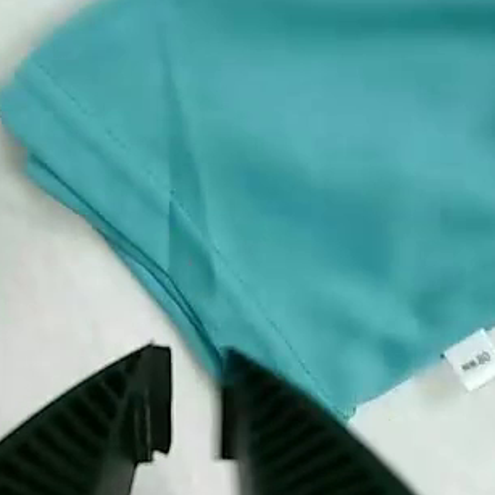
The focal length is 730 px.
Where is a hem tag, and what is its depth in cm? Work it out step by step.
Location: (478, 360)
Edges: (462, 340), (488, 381)
Size in the image = √((488 − 462)² + (381 − 340)²) = 49 px
Actual size ≈ 1.5 cm
Distance from the camera = focal length × actual size / size in the image = 730 × 1.5 / 49 = 22.3 cm
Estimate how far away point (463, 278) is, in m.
0.220
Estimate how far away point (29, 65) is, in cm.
22.2
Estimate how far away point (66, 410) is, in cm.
11.1
